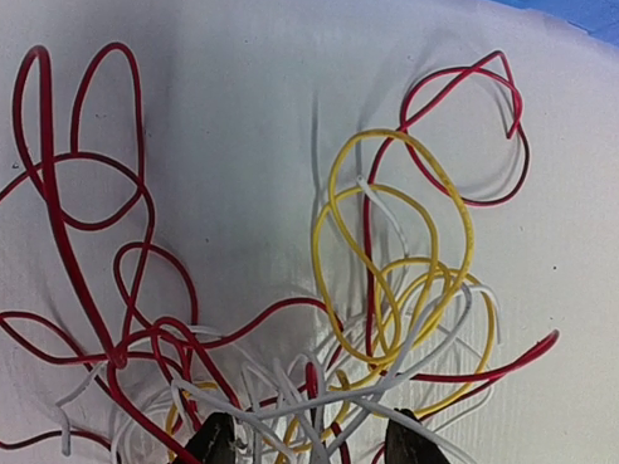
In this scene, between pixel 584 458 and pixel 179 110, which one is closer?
pixel 179 110

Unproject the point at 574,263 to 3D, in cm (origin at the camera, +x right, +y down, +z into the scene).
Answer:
(12.0, 1.5, 16.8)

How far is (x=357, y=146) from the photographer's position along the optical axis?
14.4 centimetres

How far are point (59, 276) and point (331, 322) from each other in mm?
92

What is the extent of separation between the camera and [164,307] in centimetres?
13.1

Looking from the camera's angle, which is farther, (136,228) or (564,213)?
(564,213)

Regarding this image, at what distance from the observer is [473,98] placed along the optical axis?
0.506 ft

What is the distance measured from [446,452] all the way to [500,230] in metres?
0.094

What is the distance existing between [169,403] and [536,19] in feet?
0.722

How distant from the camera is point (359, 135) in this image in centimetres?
14.4

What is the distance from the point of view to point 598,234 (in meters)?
0.172

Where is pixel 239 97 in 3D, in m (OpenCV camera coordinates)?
(-0.023, -0.044, 0.134)

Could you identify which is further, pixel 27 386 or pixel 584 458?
pixel 584 458

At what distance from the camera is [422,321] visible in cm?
14.7

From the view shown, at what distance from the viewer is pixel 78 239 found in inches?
4.88

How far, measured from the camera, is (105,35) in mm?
123

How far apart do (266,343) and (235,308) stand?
1.6cm
